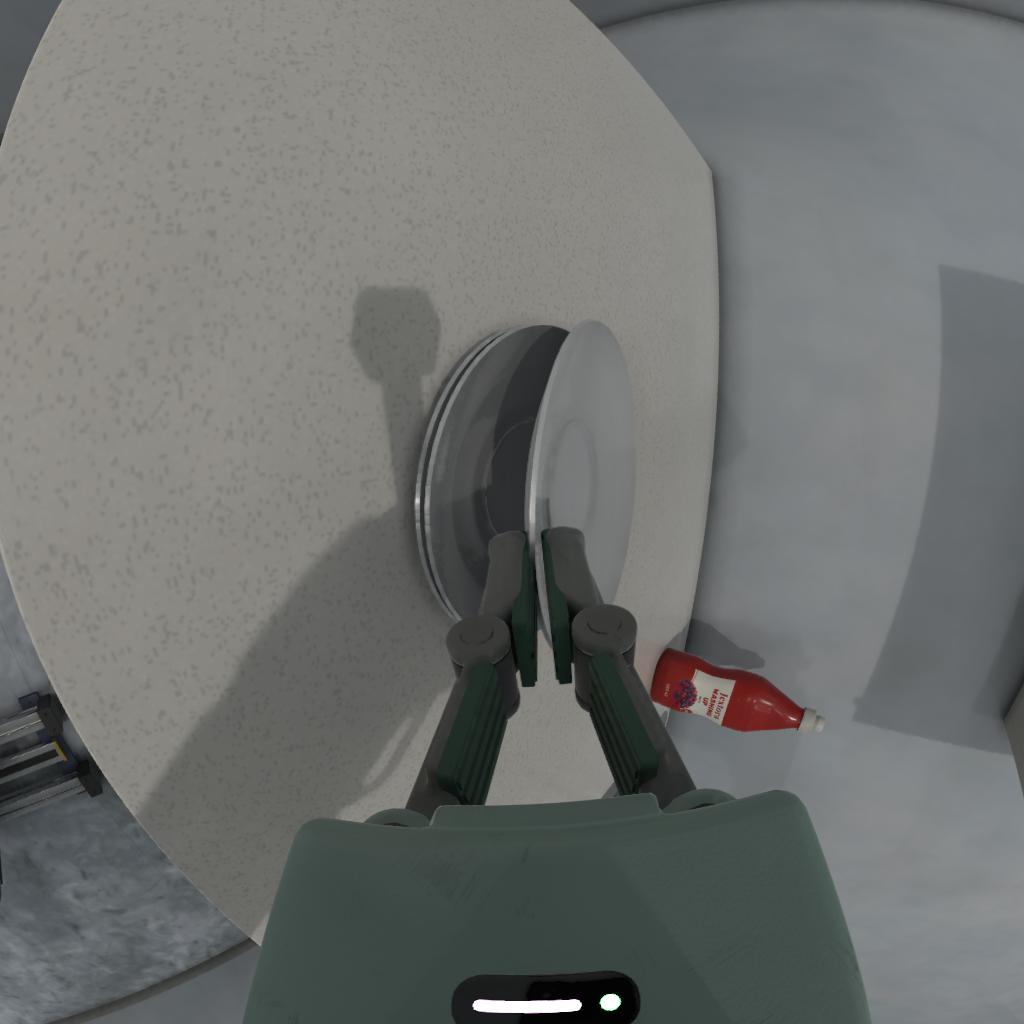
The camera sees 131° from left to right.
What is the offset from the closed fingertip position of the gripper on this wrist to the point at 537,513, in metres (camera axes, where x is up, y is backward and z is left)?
(0.022, -0.018, 0.000)

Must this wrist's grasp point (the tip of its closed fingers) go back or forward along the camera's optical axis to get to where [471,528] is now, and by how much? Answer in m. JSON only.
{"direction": "forward", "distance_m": 0.047}

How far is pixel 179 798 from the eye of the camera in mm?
102

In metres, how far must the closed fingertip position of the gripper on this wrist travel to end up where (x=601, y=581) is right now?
0.101

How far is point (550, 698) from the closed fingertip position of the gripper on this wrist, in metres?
0.196

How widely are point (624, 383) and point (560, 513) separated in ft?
0.280

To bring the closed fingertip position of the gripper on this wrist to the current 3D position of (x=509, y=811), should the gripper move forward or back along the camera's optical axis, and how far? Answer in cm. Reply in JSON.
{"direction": "back", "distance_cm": 8.1}

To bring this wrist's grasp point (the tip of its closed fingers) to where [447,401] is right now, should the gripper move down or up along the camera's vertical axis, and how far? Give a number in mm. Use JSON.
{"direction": "up", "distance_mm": 61}

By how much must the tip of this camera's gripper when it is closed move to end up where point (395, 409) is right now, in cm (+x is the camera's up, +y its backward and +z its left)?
(5.9, -2.1, 5.1)

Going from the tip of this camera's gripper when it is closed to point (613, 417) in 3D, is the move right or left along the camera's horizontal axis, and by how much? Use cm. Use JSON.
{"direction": "right", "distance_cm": 4.4}

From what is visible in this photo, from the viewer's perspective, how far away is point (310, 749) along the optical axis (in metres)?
0.147

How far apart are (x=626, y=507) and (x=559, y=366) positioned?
0.128 metres

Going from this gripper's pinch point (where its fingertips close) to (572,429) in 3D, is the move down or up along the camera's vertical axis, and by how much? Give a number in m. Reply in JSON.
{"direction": "up", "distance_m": 0.058}

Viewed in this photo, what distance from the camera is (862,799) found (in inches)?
17.95

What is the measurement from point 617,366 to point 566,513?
0.080m

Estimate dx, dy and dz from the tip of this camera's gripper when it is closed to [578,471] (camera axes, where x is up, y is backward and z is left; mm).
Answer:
(41, -67, -22)

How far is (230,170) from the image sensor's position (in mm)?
85

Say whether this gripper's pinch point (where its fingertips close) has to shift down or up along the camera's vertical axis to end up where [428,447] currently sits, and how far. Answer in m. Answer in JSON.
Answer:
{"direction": "up", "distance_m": 0.044}

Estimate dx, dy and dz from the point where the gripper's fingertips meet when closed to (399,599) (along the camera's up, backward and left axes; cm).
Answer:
(-1.2, -3.9, 5.4)

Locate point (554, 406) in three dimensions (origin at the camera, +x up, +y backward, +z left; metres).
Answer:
(0.038, -0.157, -0.015)
